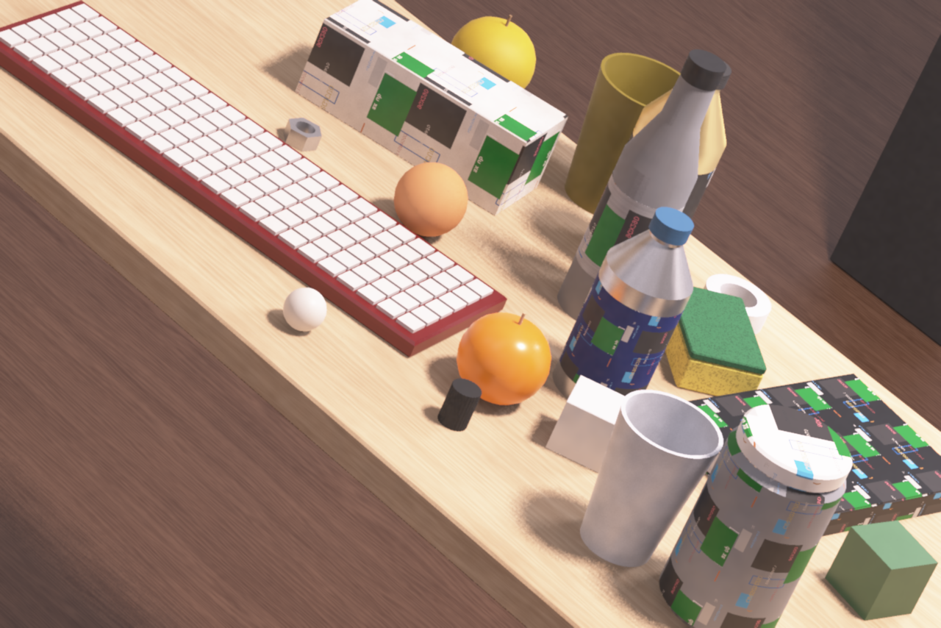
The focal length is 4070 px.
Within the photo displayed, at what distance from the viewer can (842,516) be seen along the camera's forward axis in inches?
117.29

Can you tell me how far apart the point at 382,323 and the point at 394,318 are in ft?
0.04

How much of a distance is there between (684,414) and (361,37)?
51.2 cm

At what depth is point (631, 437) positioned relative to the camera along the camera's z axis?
279.6cm

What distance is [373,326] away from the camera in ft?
9.78

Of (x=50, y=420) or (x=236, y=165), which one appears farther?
(x=50, y=420)

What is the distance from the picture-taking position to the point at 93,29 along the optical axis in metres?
3.17

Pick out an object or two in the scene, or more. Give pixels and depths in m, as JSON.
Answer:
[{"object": "jar", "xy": [756, 521], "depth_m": 2.759}, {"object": "ball", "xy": [304, 309], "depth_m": 2.931}]

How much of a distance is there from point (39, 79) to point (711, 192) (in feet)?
6.31

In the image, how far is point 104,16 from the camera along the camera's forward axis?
320.1cm

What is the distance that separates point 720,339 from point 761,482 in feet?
1.17

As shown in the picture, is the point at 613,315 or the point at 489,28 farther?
the point at 489,28

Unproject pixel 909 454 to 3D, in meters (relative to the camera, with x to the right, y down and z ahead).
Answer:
(0.332, 0.106, 3.079)

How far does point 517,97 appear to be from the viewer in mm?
3216

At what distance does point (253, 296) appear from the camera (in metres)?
2.97

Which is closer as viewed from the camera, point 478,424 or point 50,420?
point 478,424

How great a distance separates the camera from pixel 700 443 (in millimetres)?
2846

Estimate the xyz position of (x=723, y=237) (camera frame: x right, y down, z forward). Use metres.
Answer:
(0.299, -0.091, 4.825)
